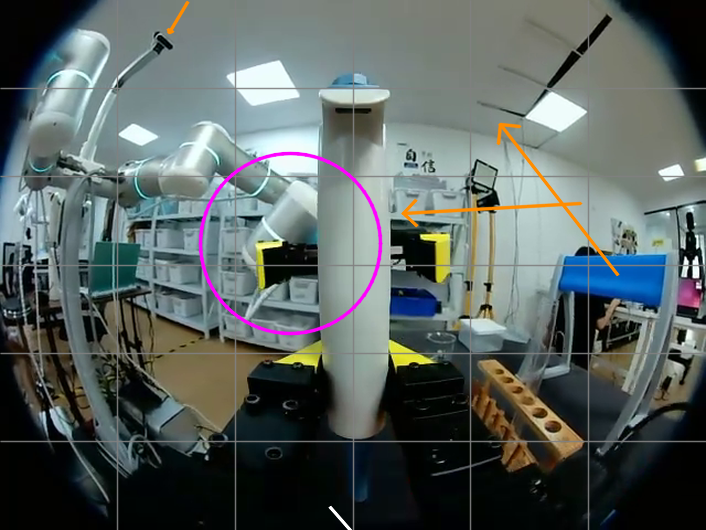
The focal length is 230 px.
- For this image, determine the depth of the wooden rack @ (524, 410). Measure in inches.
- 6.5 in.
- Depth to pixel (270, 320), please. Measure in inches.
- 80.5 in.
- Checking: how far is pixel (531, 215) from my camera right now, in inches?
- 88.9 in.
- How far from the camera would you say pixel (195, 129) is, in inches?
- 15.9 in.
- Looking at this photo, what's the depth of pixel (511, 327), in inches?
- 25.5 in.
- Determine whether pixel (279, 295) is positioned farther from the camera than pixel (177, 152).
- Yes.
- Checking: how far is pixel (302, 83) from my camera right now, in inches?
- 68.7 in.
